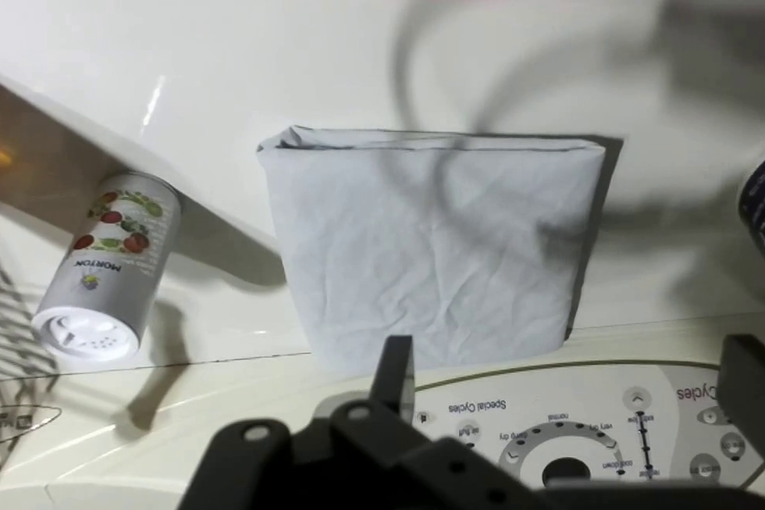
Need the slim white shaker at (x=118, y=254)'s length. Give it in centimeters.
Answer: 9.8 centimeters
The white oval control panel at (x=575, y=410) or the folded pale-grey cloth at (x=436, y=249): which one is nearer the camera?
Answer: the folded pale-grey cloth
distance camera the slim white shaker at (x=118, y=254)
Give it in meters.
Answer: 0.256 meters
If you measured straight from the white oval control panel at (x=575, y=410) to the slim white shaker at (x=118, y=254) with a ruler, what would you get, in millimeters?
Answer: 302 millimeters
